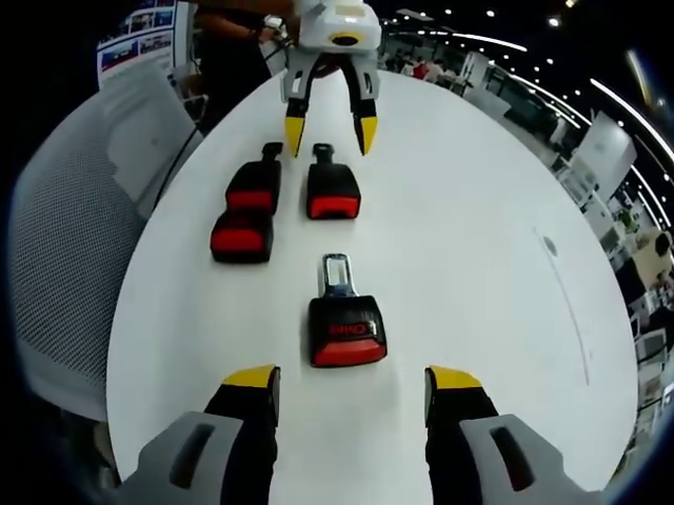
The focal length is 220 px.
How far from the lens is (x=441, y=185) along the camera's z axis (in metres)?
0.30

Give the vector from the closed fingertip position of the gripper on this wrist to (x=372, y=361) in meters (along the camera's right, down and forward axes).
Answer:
(0.016, 0.010, 0.021)

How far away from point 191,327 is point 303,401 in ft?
0.35

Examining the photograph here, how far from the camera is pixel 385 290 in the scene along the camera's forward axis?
191 millimetres

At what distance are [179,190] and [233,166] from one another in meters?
0.08

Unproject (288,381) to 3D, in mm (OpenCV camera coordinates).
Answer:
(-40, 86, 139)

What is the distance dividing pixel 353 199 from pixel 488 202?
0.25 m

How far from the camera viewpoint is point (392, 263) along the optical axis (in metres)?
0.21

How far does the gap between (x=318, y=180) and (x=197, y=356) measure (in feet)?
0.64

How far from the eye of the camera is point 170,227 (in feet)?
0.63

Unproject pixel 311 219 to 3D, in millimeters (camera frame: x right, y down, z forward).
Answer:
(-33, -41, 222)

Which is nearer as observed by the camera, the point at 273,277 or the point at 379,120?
the point at 273,277

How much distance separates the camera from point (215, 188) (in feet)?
0.76

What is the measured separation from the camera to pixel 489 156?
441mm

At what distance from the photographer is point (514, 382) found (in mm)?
152

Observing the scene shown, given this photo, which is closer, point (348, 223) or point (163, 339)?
point (163, 339)

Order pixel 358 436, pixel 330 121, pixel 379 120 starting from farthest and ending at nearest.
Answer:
1. pixel 379 120
2. pixel 330 121
3. pixel 358 436

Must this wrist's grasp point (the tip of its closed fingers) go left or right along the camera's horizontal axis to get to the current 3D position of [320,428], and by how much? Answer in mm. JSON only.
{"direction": "left", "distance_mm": 20}

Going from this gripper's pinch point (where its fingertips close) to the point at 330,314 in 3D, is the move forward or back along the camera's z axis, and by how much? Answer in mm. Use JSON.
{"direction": "forward", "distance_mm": 22}

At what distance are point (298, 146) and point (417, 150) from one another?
0.752ft

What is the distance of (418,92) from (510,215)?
80.1 cm

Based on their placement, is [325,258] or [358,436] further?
[325,258]

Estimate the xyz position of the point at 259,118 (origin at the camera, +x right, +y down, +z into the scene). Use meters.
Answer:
(-0.168, -0.282, 0.356)

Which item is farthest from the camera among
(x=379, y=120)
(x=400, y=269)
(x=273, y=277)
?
(x=379, y=120)

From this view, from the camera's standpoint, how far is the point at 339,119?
384 mm

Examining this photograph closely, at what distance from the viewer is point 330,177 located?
0.22 metres

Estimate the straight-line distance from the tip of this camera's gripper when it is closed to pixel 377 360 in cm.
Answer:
3.1
